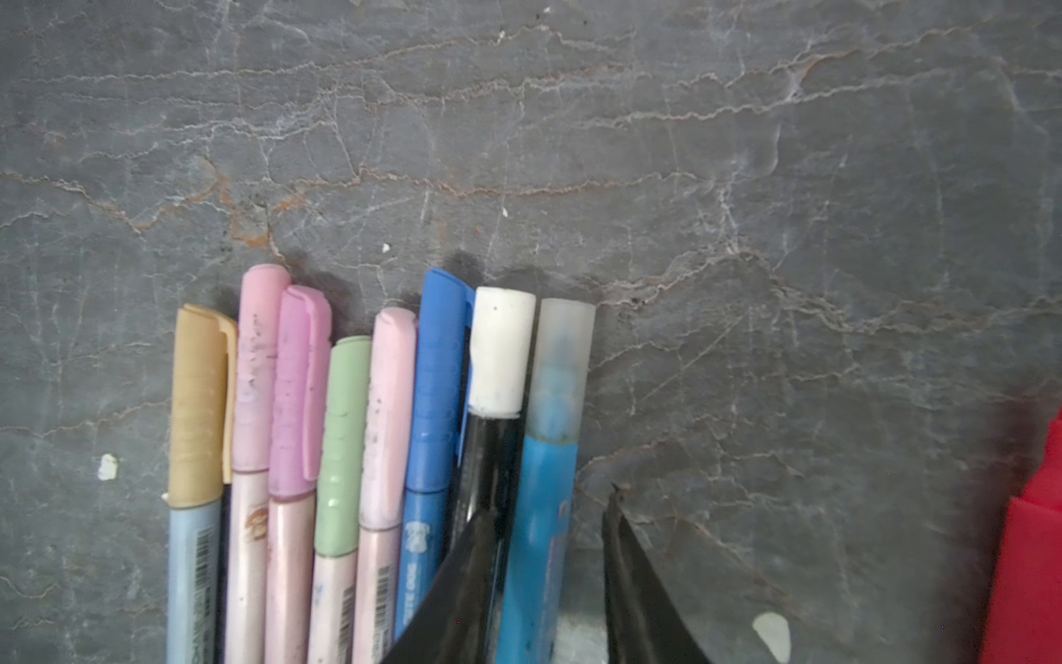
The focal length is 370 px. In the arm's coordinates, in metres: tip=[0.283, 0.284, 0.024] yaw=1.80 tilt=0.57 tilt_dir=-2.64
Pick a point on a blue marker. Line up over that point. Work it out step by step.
Blue marker: at (540, 552)
Where the gripper would land: (543, 532)
Offset right in the image ~ -0.001 m
Offset up in the image ~ -0.005 m
Image right, in the arm's axes = (cos(yaw), sin(yaw)) = (cos(1.80), sin(1.80)) = (-0.227, 0.974)
Image up, in the arm's axes = (-sin(yaw), cos(yaw)) = (-0.974, -0.227)
Move = offset right * image right + offset up * image up = -0.001 * (-0.227, 0.974) + (-0.005) * (-0.974, -0.227) = (0.005, 0.000) m
Target = tip + move = (0.283, 0.284) + (0.005, 0.000) = (0.288, 0.284) m
Distance to move = sqrt(0.005**2 + 0.000**2) = 0.005 m
Lined up already (within 0.02 m)? 0.005 < 0.02, so yes
